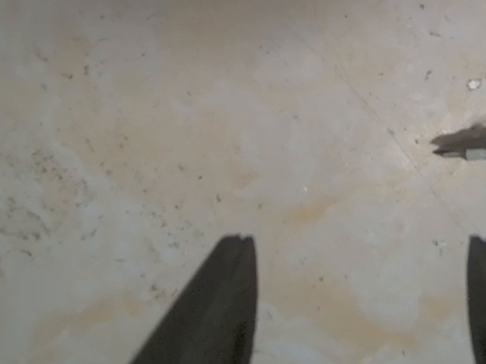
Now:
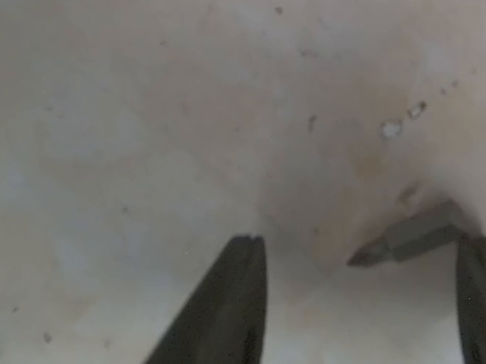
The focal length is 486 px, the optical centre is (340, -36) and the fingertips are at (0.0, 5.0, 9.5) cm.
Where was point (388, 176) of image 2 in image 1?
[468, 112]
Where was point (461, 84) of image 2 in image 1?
out of view
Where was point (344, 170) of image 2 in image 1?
[441, 105]
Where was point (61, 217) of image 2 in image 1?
[250, 118]
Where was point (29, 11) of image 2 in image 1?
out of view
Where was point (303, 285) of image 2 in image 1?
[401, 174]
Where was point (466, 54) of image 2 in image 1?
out of view
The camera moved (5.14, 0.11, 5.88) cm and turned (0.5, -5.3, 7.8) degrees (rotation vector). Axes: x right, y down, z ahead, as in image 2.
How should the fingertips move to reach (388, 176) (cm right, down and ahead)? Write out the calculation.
In image 1: (468, 112)
Lens distortion: small
Without the rotation = (468, 112) rotated by (-0.5, 5.3, -7.8) degrees = (538, 99)
Disparity in x = 538 - 388 = 150 px
Pixels from centre = 538 - 340 = 198 px
Depth = (focal length × move right - pixels from centre × move ahead) / disparity = (486 × 5.14 - 198 × 5.88) / 150 = (2498.04 - 1164.24) / 150 = 1333.8 / 150 = 8.9 cm
Right of the camera ≈ 0.9 cm
Down from the camera ≈ 3.6 cm
From the fingertips = (right, down, depth) - fingertips = (0.9, 3.6, 8.9) - (0.0, 5.0, 9.5) = (0.9, -1.4, -0.6) cm
Between the fingers? maybe
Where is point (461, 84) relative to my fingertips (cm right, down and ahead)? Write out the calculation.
In image 1: out of view, so can't triangulate
Estimated depth ≈ 8.6 cm
Right of the camera = (x - centre x) × depth / focal length = (461 - 340) × 8.6 / 486 = 2.1 cm
Down from the camera = (y - centre y) × depth / focal length = (84 - (-36)) × 8.6 / 486 = 2.1 cm
From the fingertips = (right, down, depth) - fingertips = (2.1, 2.1, 8.6) - (0.0, 5.0, 9.5) = (2.1, -2.9, -0.9) cm
Between the fingers? no
